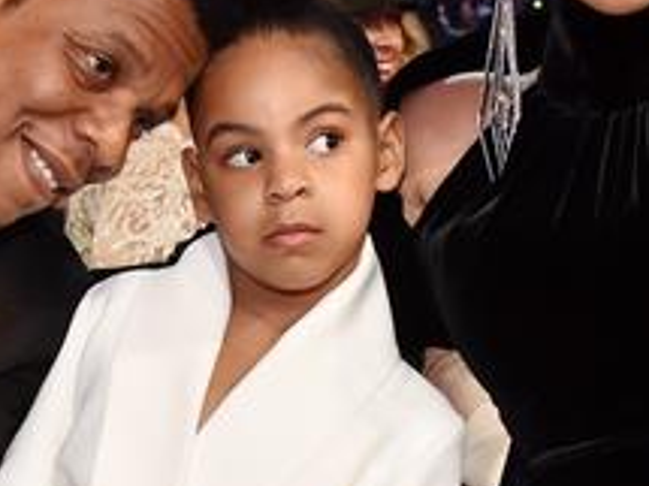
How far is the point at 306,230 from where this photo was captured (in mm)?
2410

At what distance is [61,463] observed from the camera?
96.9 inches

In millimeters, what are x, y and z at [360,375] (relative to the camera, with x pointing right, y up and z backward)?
(40, -147, -2396)

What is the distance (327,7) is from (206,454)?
555mm

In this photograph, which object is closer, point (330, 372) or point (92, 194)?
point (330, 372)

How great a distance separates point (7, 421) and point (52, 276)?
186mm

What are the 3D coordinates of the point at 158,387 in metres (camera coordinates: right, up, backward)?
(-0.19, -0.16, -2.42)

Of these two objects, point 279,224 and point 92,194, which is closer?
point 279,224

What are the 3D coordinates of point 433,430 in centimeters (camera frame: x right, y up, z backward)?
(12, -20, -237)

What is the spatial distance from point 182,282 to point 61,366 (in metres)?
0.17

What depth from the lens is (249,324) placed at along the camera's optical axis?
8.27 ft

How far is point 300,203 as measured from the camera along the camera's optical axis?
94.2 inches

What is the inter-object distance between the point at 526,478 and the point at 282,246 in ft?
1.22

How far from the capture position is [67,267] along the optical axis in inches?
104

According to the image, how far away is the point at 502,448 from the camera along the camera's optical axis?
2.70 metres

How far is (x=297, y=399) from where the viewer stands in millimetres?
2379

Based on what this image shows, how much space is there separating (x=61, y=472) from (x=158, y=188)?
28.0 inches

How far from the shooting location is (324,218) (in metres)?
2.40

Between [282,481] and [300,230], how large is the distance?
0.28 m

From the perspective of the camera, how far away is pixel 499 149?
2301mm
